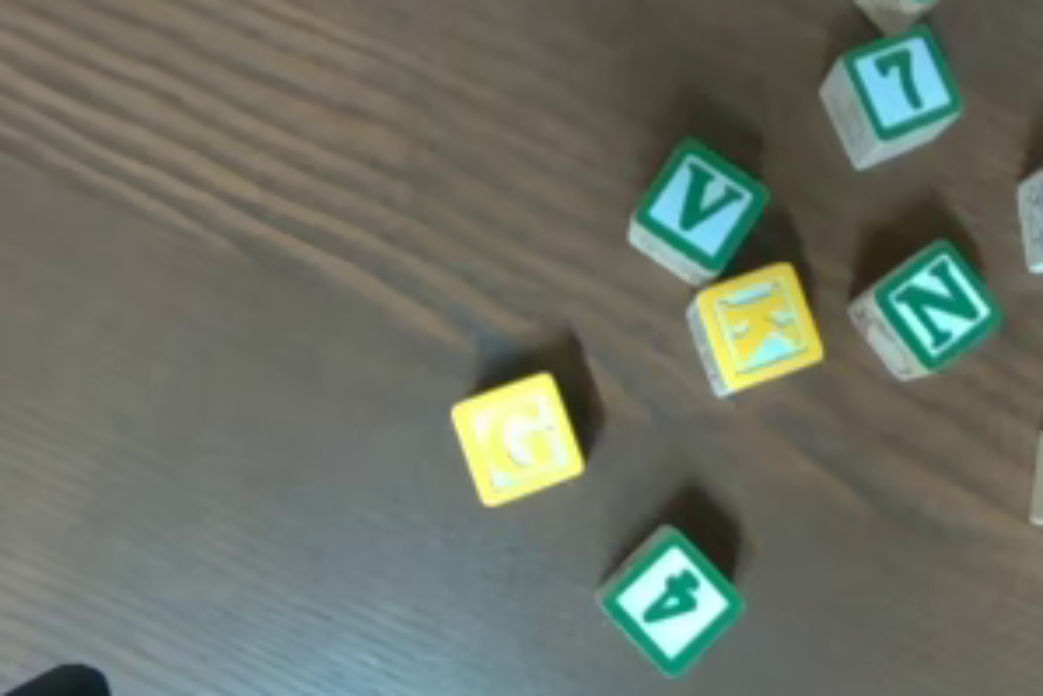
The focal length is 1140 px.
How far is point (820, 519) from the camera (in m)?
0.352
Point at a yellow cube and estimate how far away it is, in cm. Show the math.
Position in the image: (516, 431)
Endpoints: (499, 391), (537, 492)
Span in pixels = √((537 − 499)² + (492 − 391)²) = 108 px
Physical span ≈ 3.0 cm
Distance = focal length × physical span ÷ span in pixels = 1140 × 3.0 ÷ 108 = 31.7 cm
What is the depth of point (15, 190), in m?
0.346
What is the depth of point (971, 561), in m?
0.354
